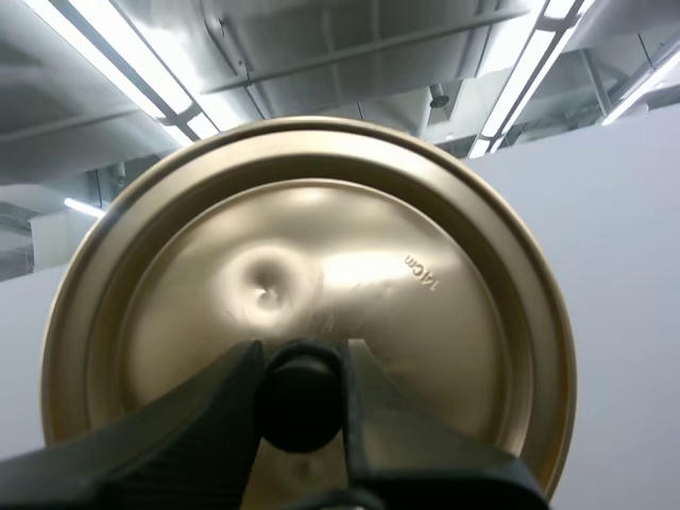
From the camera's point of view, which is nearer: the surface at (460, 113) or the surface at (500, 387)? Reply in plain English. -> When the surface at (460, 113) and the surface at (500, 387) are compared by distance to the camera, the closer is the surface at (500, 387).
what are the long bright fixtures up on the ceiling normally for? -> Lighting the room
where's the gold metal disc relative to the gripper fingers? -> The gold disc is right in front of the gripper fingers, partly hidden behind them.
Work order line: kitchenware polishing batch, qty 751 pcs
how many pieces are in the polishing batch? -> 751 pcs
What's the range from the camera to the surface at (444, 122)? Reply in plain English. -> From the viewpoint of this photo, the surface at (444, 122) is 341.8 centimetres away.
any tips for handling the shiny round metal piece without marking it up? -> Grip it gently and avoid scraping or pressing hard on the thin metal, since it can scratch or dent.
